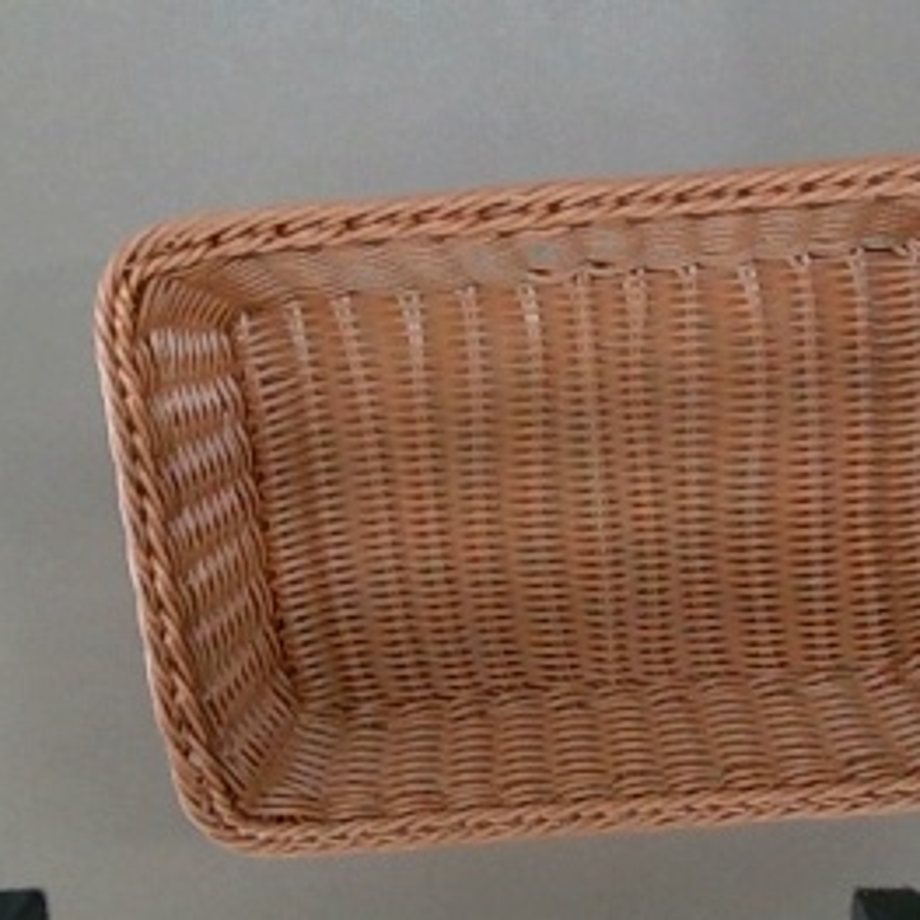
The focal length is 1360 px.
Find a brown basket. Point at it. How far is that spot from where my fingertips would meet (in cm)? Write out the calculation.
Where the fingertips would meet: pixel (454, 919), depth ≈ 16.4 cm
Brown basket: pixel (578, 505), depth ≈ 54.9 cm
Ahead = object depth - fingertip depth = 54.9 - 16.4 = 38.5 cm
Right of the fingertips ≈ 2.6 cm
Down from the fingertips ≈ -2.3 cm
Straight-line distance = √(ahead² + right² + down²) = √(38.5² + 2.6² + (-2.3)²) = 38.7 cm
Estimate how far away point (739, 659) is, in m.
0.56
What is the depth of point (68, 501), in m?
0.55
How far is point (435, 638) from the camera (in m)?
0.56
